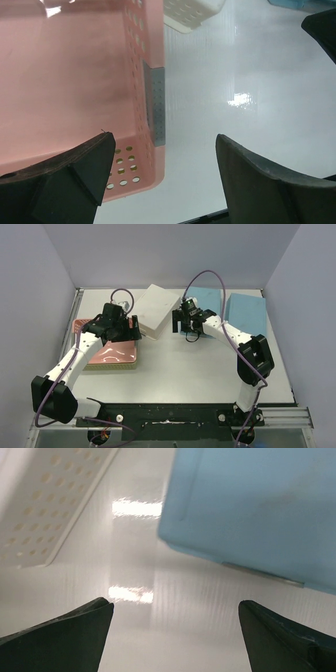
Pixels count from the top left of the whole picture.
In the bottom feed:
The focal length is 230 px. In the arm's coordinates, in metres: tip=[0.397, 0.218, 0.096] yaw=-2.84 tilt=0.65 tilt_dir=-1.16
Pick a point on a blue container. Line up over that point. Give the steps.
Blue container: at (266, 502)
Going straight down, the gripper lands at: (182, 574)
Offset right in the image: about 0.054 m
Offset up in the image: about 0.064 m
Image right, in the arm's axes = (cos(yaw), sin(yaw)) = (cos(-2.84), sin(-2.84)) = (-0.955, -0.297)
Image up, in the arm's axes = (-sin(yaw), cos(yaw)) = (0.297, -0.955)
Move = offset right * image right + offset up * image up = 0.054 * (-0.955, -0.297) + 0.064 * (0.297, -0.955) = (-0.033, -0.077) m
New position = tip + move = (0.397, 0.218) + (-0.033, -0.077) = (0.364, 0.141) m
Length of the move = sqrt((-0.033)^2 + (-0.077)^2) = 0.084 m
Already lined up (within 0.02 m)? 0.084 >= 0.02, so no
